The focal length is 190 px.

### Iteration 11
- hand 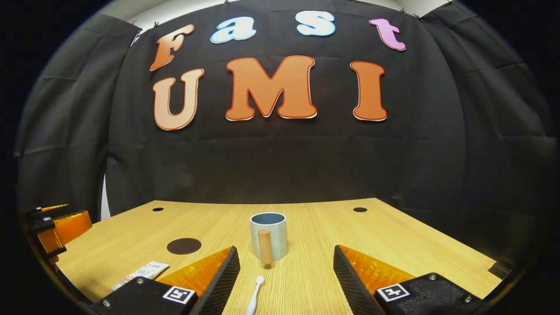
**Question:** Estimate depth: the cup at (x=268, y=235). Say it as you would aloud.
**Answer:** thirty centimetres


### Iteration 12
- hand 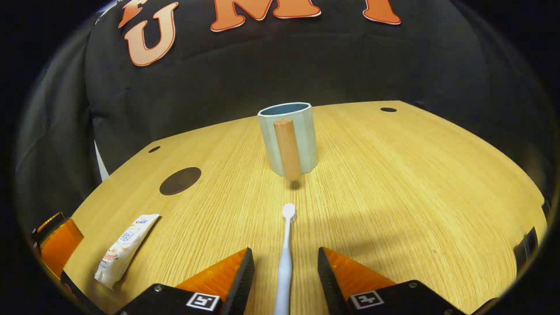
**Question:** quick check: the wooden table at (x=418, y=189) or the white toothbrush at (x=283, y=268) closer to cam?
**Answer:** the white toothbrush

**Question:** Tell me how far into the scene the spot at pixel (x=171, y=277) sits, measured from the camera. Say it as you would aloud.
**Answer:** thirteen centimetres

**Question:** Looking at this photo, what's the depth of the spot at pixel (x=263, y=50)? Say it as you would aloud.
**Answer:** forty-nine centimetres

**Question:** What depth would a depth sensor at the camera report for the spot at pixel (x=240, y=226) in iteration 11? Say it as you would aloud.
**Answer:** fifty centimetres

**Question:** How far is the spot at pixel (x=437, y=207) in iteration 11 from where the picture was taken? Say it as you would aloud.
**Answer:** sixty-seven centimetres

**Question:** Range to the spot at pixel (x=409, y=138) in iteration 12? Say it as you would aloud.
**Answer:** thirty-one centimetres

